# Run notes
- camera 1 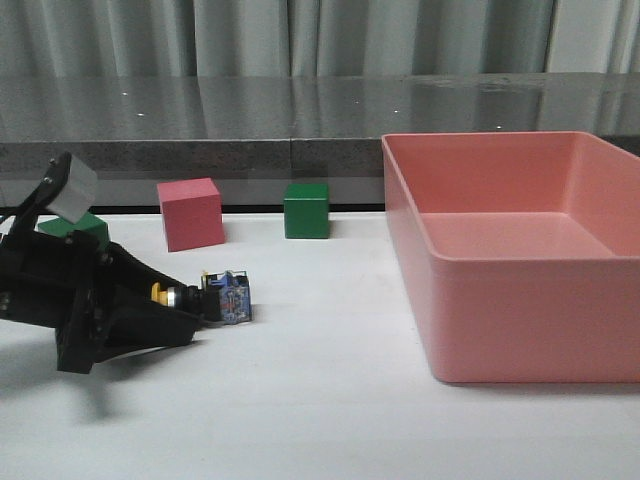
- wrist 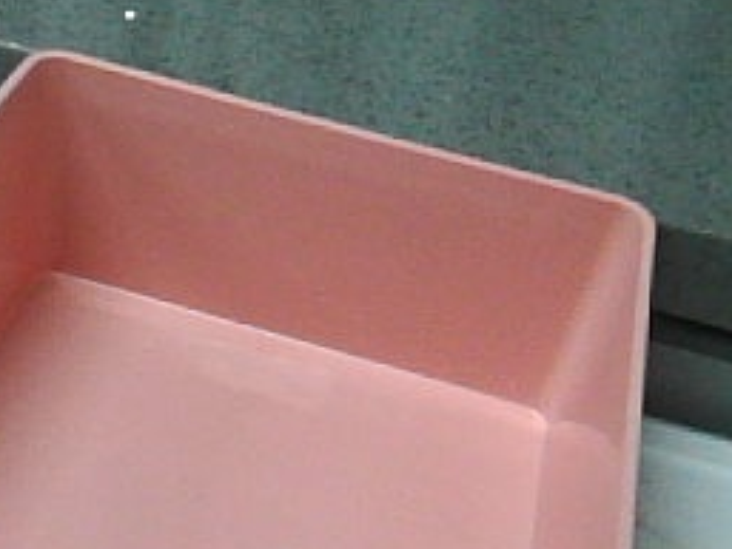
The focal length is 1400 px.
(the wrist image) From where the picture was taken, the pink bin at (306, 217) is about 53.9 cm away.
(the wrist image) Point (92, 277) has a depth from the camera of 57.4 cm.
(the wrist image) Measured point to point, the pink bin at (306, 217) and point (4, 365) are 12.9 cm apart.
